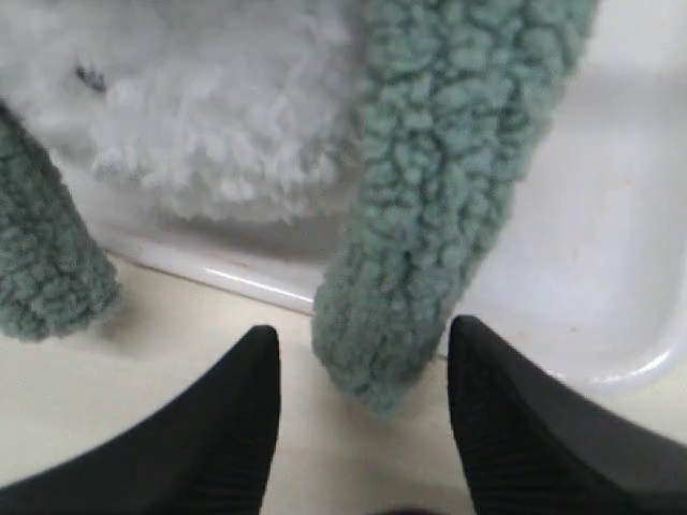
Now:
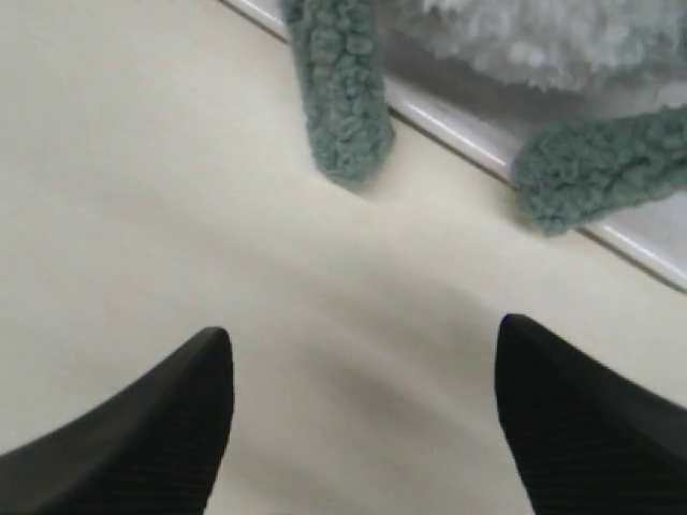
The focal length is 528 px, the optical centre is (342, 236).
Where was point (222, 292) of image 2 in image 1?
out of view
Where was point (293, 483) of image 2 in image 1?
out of view
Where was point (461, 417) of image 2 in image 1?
out of view
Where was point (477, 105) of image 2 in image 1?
[284, 245]
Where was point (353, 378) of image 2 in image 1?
out of view
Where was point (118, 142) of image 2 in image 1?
out of view
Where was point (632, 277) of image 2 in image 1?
hidden
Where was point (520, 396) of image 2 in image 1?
on the gripper
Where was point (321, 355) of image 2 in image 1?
out of view
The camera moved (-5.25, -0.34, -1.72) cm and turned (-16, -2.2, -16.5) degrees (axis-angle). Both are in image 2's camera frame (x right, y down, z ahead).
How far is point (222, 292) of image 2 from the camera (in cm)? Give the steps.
Match in image 1: out of view, so can't triangulate
Estimated depth ≈ 19.8 cm
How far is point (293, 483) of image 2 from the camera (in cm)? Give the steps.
Match in image 1: out of view, so can't triangulate
Estimated depth ≈ 19.4 cm
